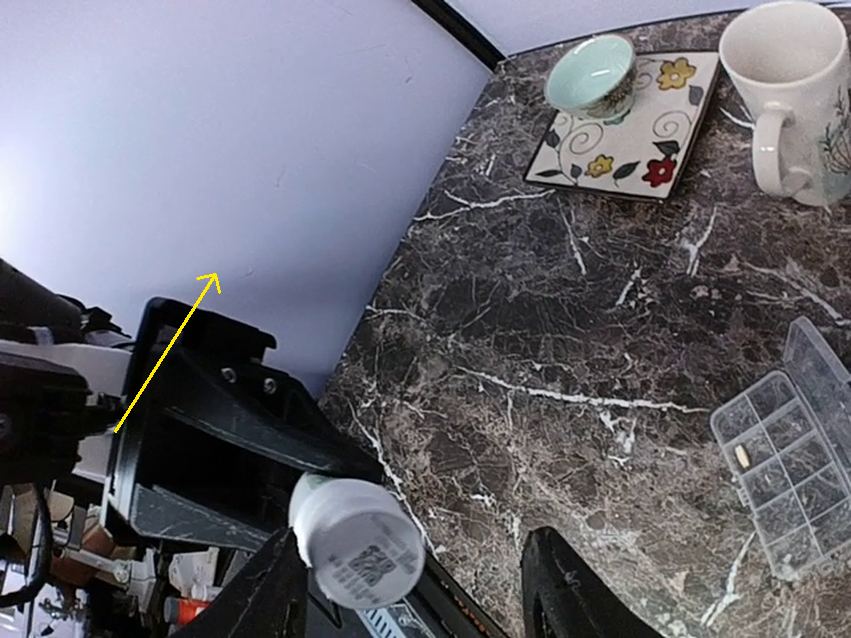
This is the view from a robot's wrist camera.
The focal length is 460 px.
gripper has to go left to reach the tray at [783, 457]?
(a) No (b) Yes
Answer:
(a)
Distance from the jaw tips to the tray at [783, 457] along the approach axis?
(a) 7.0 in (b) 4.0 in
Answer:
(b)
